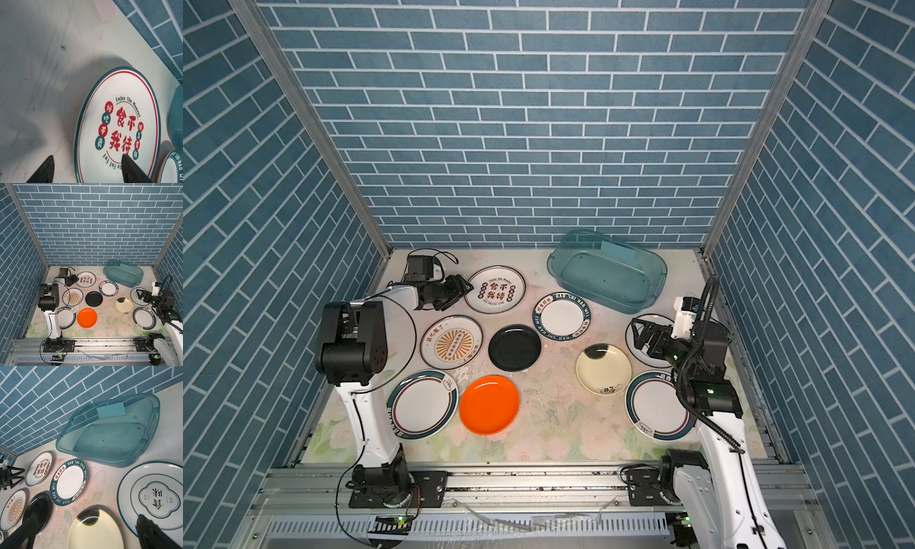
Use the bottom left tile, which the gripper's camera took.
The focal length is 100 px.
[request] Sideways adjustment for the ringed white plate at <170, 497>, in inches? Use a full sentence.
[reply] The side offset from the fingertips to the ringed white plate at <170, 497> works out to 7.9 in right.
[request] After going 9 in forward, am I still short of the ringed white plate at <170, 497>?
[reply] Nope.
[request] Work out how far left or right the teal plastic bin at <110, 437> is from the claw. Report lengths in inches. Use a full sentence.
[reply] Relative to the jaws, the side-to-side position of the teal plastic bin at <110, 437> is 4.4 in right.
